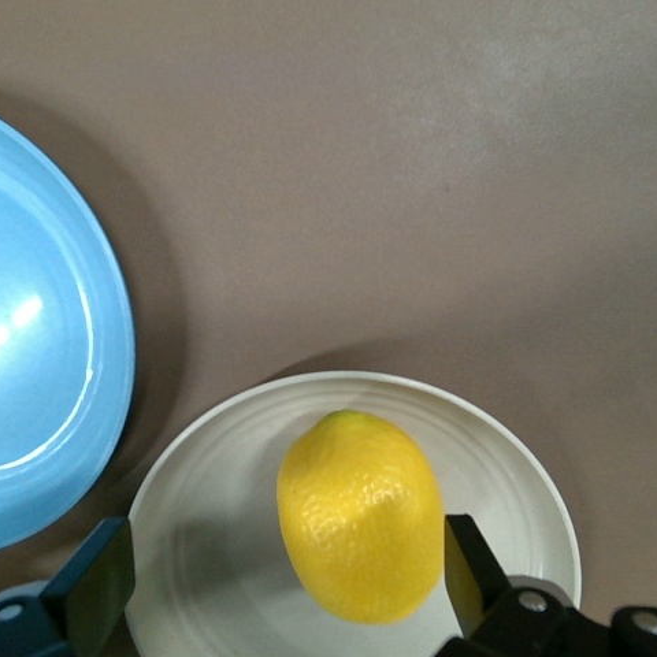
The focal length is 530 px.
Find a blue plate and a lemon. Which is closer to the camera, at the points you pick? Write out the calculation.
Blue plate: at (10, 348), depth: about 23.4 cm
Lemon: at (359, 503), depth: about 18.9 cm
Compare the depths: 18.9 < 23.4
Closer to the camera: lemon
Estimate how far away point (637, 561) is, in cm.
24.4
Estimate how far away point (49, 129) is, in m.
0.22
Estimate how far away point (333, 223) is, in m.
0.22
